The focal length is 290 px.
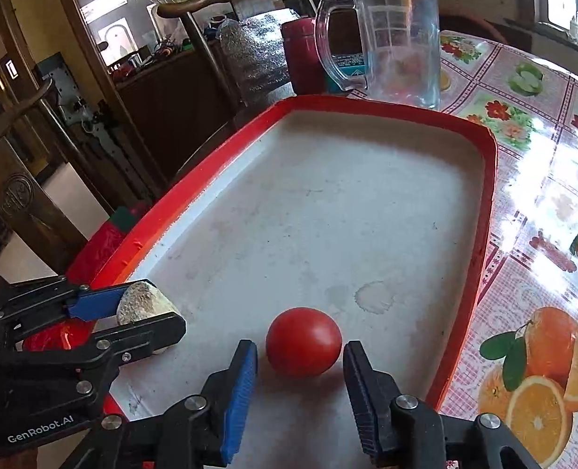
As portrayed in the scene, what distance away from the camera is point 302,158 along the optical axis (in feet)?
0.79

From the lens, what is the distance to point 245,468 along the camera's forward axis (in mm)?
97

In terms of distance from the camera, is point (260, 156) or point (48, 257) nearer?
point (260, 156)

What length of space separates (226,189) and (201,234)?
0.166ft

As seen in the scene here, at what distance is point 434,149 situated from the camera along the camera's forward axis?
0.21m

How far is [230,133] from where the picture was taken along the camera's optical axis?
403mm

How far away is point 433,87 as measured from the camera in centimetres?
23.4

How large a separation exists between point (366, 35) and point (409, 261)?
21.9cm

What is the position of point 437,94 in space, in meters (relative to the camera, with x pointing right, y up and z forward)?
(0.148, 0.149, 0.242)

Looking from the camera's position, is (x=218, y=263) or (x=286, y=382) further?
(x=218, y=263)

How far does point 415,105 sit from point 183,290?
0.27 m

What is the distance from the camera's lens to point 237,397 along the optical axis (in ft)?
0.25

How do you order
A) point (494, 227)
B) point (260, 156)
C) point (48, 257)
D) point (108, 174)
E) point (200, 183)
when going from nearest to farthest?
1. point (494, 227)
2. point (200, 183)
3. point (260, 156)
4. point (48, 257)
5. point (108, 174)

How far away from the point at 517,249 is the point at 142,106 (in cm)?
116.6

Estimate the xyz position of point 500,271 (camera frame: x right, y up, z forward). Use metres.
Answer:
(0.123, -0.017, 0.134)

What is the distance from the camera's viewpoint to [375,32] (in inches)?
8.35

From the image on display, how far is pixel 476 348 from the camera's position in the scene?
0.366 feet

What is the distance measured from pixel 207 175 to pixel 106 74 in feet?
3.15

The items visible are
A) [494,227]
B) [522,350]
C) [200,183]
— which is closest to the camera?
[522,350]

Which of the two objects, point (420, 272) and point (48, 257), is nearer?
point (420, 272)

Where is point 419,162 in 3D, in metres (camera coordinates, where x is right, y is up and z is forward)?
(0.102, 0.060, 0.208)

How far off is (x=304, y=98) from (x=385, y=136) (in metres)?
0.10

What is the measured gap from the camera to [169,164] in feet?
3.68
